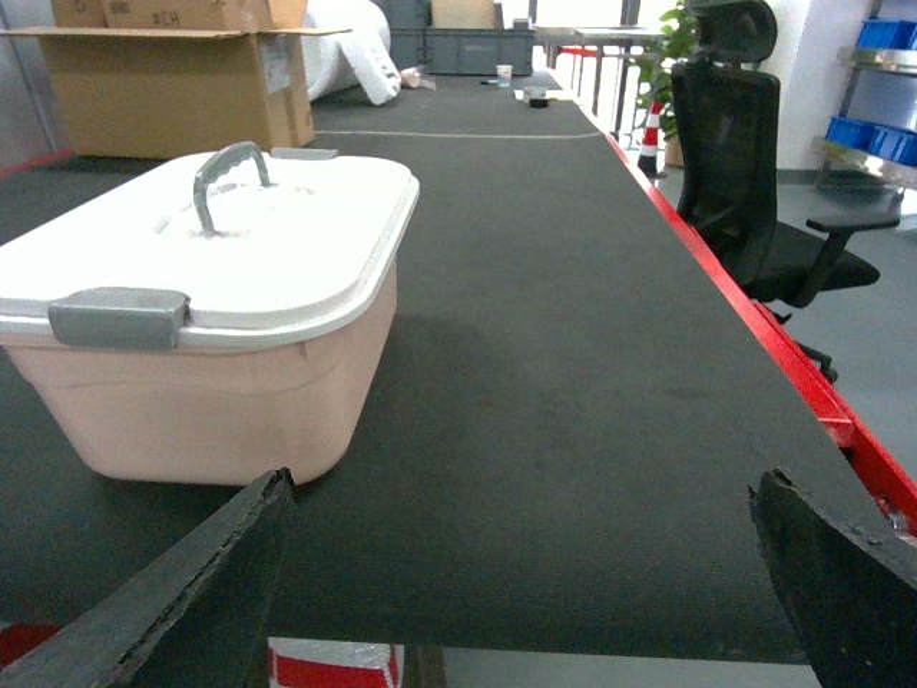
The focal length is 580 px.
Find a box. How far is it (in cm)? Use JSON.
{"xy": [189, 354], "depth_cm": 31.7}
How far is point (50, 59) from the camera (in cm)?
115.0
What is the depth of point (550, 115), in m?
1.789
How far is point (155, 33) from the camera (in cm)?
106.0
